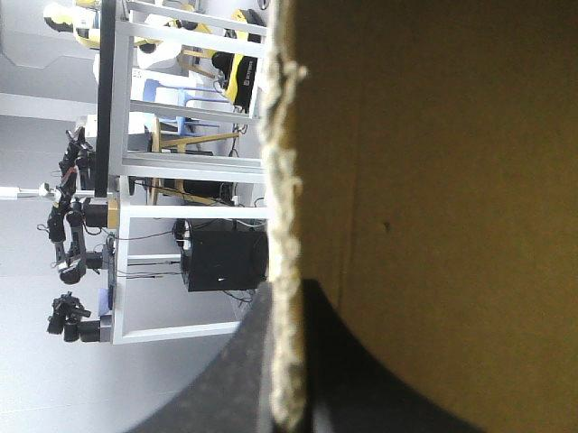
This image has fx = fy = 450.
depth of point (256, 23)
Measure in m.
3.44 meters
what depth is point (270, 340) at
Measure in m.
0.09 meters
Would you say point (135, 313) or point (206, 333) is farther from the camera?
point (135, 313)
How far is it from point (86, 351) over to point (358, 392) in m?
3.08 meters
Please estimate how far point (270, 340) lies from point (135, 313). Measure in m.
3.17 meters
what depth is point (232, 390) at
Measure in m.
0.07 meters
